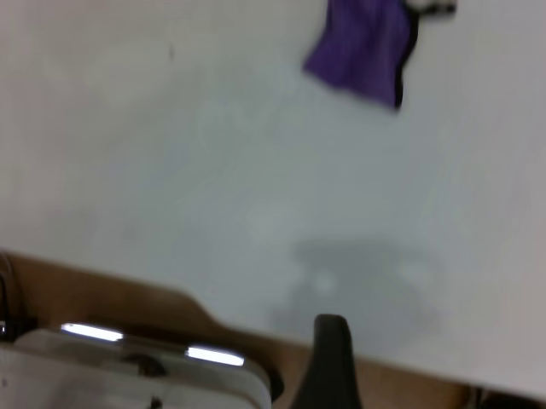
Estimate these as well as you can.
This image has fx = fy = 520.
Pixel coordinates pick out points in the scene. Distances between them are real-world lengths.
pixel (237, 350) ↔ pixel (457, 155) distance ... 877 millimeters
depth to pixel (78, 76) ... 545 millimeters
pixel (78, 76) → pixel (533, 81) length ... 466 millimeters
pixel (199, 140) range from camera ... 536 millimeters
